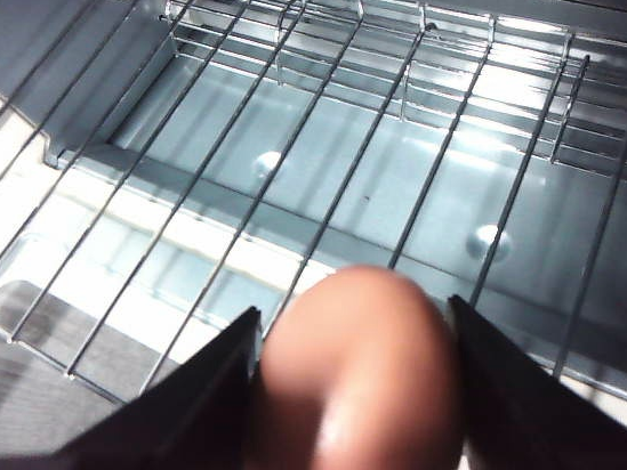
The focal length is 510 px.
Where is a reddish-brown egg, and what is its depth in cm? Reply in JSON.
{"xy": [358, 387], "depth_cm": 8.5}
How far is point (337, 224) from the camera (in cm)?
21.3
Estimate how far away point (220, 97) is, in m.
0.26
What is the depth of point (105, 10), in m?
0.23
